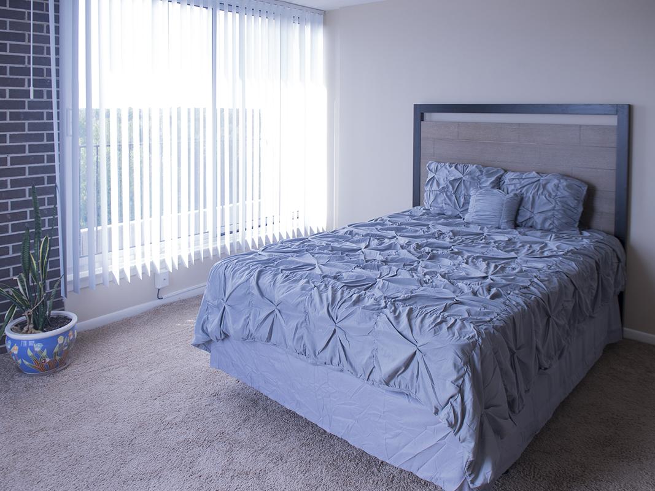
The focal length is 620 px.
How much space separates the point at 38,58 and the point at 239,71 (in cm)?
150

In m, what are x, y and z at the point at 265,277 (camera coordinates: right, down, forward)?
(-0.28, 0.15, 2.86)

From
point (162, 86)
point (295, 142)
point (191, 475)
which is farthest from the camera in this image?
point (295, 142)

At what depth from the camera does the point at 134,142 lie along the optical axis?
3.93 meters

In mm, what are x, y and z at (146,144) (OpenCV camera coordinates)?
(-1167, -651, 4007)

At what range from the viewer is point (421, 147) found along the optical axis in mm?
4764

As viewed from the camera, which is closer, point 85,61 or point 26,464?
point 26,464

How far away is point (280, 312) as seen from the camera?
8.92ft

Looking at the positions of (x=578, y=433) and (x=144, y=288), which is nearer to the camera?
(x=578, y=433)

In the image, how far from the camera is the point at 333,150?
17.9ft

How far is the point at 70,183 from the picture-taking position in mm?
3652

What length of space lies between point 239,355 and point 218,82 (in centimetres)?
225

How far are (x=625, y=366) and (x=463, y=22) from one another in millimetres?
2538

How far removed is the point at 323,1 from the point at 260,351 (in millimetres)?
3116

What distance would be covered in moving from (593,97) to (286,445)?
2.79 meters

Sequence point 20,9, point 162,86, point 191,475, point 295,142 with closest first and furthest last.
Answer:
point 191,475 < point 20,9 < point 162,86 < point 295,142

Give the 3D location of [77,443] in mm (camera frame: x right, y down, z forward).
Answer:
(-1079, 853, 2678)

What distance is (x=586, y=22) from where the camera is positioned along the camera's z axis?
3.79 m

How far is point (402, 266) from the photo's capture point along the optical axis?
3023mm

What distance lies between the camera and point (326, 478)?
2.45 metres

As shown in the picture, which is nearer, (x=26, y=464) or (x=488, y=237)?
(x=26, y=464)

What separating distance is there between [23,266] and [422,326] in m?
2.17

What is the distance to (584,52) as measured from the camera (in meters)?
3.82
